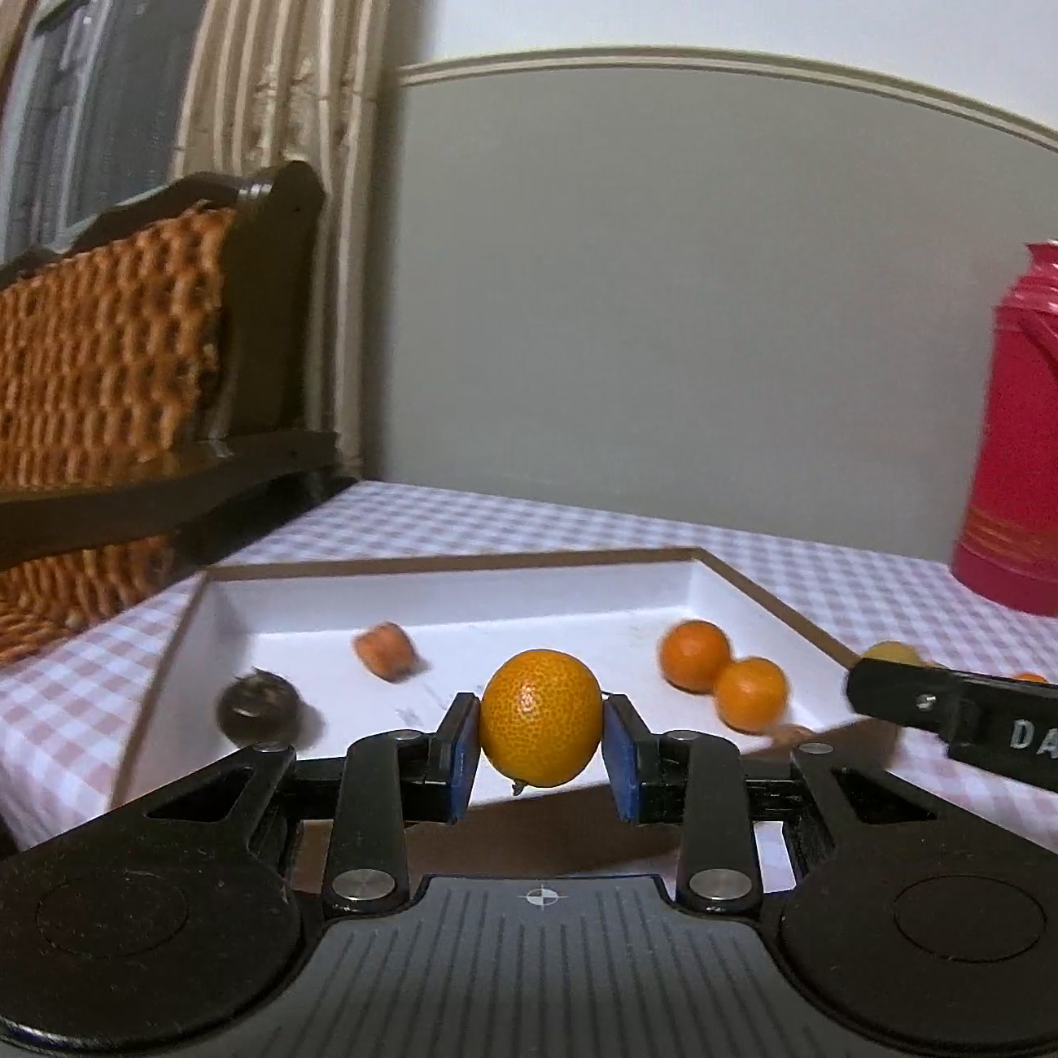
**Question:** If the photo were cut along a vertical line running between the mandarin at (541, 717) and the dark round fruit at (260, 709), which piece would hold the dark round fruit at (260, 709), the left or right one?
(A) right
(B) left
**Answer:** B

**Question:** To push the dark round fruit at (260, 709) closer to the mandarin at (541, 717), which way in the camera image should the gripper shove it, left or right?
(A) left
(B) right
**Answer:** B

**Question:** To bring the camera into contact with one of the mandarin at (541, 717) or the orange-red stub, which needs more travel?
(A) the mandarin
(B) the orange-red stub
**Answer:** B

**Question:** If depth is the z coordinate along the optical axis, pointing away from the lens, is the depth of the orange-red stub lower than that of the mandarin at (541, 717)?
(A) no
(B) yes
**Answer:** A

